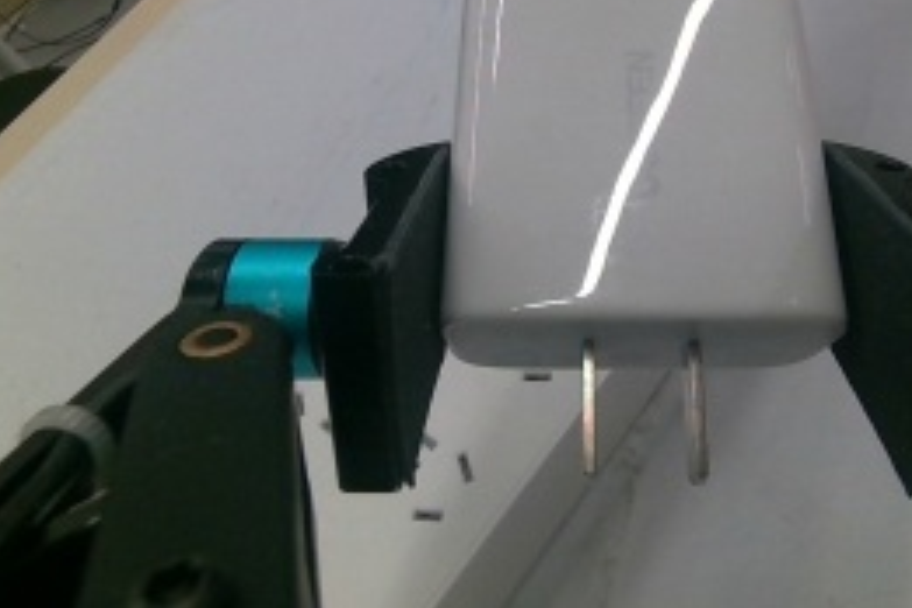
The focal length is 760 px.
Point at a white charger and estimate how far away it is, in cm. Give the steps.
Location: (644, 256)
Endpoints: (449, 223), (829, 223)
Size in the image = 829 - 449 = 380 px
Actual size: about 4.3 cm
Depth = focal length * actual size / size in the image = 760 * 4.3 / 380 = 8.6 cm
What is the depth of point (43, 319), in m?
0.306
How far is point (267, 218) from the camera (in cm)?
31.1
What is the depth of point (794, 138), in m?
0.090
